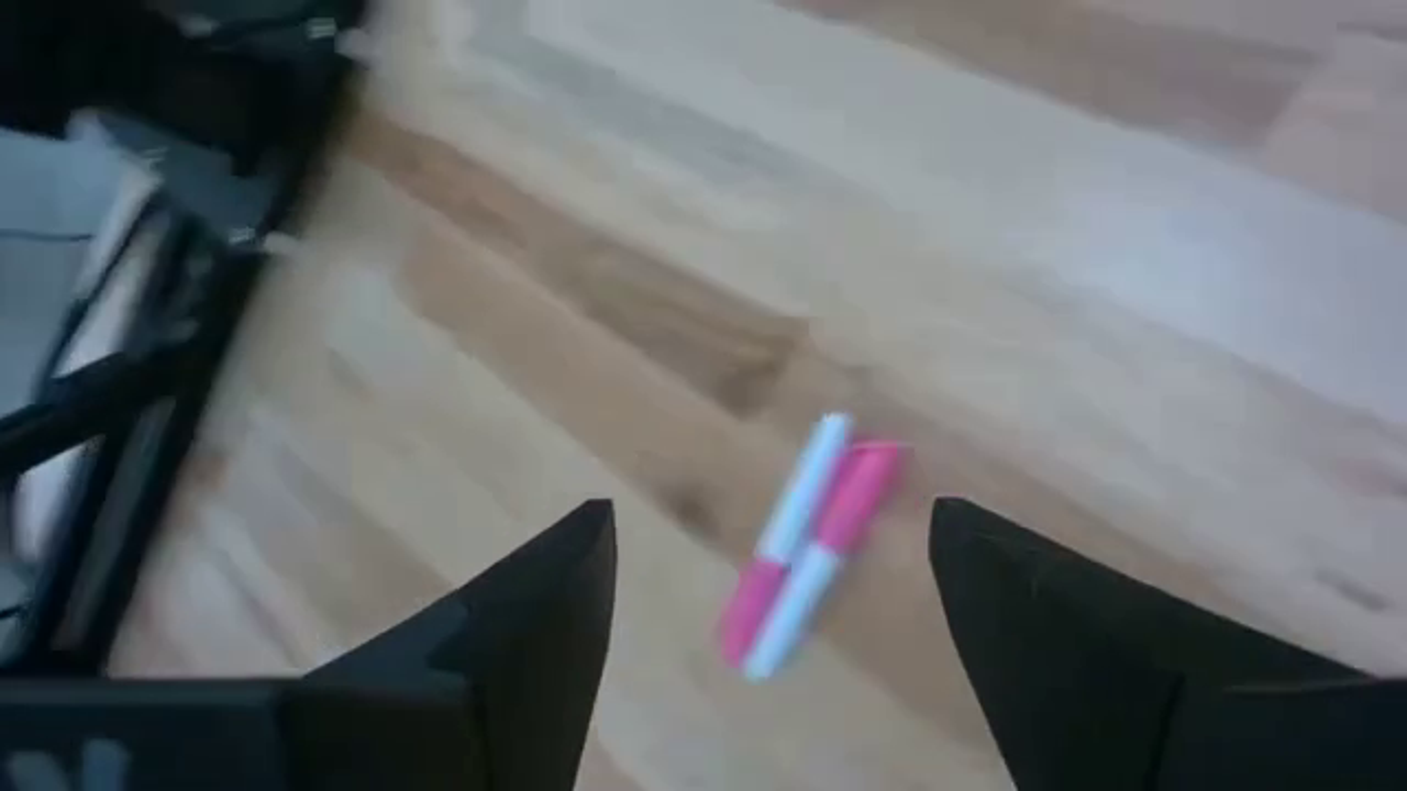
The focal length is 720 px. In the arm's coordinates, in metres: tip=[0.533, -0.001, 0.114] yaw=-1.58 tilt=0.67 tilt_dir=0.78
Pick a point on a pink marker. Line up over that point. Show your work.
Pink marker: pixel (867, 473)
Where the gripper would land: (937, 494)
Offset right in the picture ≈ -0.019 m
Offset up in the picture ≈ 0.006 m
Picture right, in the arm's axes = (cos(yaw), sin(yaw)) = (cos(-1.58), sin(-1.58)) = (-0.009, -1.000)
Picture up, in the arm's axes = (-sin(yaw), cos(yaw)) = (1.000, -0.009)
Move = offset right × picture right + offset up × picture up = -0.019 × (-0.009, -1.000) + 0.006 × (1.000, -0.009) = (0.006, 0.019) m
Target = tip + move = (0.533, -0.001) + (0.006, 0.019) = (0.539, 0.018) m
Length of the move = √(0.006² + 0.019²) = 0.01992 m
Lined up already (within 0.02 m)? 0.01992 < 0.02, so yes
